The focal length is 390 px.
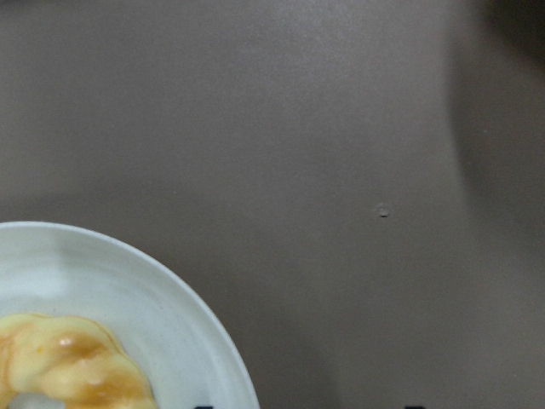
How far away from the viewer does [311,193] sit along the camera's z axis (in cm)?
18.9

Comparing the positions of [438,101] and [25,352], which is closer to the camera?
[25,352]

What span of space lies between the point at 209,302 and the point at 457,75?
161 millimetres

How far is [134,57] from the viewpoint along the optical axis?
194 mm

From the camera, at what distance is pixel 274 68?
0.628 ft

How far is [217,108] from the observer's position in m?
0.192

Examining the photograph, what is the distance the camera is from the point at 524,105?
0.612 feet

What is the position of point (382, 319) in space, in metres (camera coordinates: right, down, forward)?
(0.051, 0.055, 0.186)

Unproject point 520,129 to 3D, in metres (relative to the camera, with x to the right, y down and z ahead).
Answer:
(0.117, -0.035, 0.186)

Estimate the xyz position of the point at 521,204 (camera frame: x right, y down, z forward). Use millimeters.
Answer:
(117, 1, 185)

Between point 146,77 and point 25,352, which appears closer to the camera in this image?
point 25,352

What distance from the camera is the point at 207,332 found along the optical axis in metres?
0.173

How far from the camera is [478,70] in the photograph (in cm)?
18.8

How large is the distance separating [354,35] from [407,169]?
0.228 ft

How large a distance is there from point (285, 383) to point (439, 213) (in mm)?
108

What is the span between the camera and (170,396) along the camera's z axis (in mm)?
182

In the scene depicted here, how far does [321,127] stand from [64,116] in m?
0.127

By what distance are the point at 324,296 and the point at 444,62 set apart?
0.412ft

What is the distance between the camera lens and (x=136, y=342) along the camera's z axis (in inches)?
7.18

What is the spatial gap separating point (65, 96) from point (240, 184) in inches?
3.85
